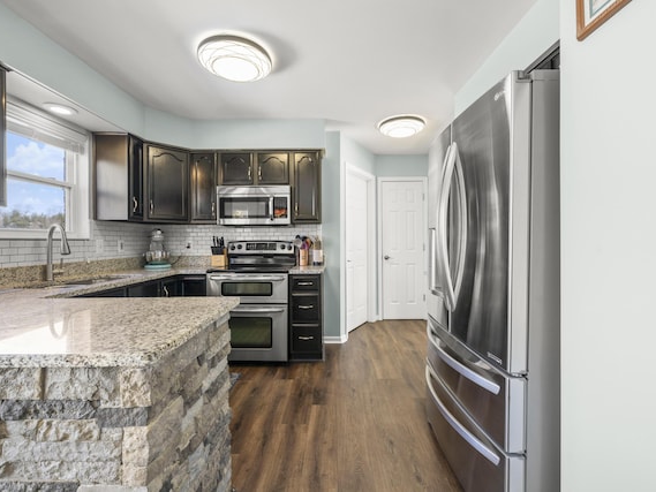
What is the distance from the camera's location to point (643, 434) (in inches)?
29.1

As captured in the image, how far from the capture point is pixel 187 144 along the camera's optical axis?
3.39 m

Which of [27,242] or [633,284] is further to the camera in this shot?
[27,242]

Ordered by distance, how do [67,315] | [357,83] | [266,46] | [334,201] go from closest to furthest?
1. [67,315]
2. [266,46]
3. [357,83]
4. [334,201]

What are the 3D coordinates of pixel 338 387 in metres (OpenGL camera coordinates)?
(0.09, -1.16, -2.60)

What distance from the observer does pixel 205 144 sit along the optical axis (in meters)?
3.43

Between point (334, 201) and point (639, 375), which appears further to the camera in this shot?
point (334, 201)

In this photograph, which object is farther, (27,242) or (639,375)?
(27,242)

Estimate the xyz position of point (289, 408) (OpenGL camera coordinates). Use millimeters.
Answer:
(-269, -1166, -2279)

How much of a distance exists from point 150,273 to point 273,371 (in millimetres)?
1422

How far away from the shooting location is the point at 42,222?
2.54 m

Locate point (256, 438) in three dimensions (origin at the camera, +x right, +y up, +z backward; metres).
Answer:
(-0.43, -1.17, -1.94)

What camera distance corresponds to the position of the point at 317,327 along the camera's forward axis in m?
3.13

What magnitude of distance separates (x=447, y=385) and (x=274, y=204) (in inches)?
95.5

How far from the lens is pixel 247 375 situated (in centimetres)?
288

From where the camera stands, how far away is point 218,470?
44.5 inches

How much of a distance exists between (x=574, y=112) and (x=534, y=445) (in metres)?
1.17

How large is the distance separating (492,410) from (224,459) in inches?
41.2

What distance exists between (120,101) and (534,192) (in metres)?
3.20

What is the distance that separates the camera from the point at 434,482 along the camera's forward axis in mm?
1570

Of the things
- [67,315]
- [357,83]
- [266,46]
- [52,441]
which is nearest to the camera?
[52,441]

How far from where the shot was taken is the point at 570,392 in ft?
3.28

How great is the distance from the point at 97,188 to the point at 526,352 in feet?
11.5
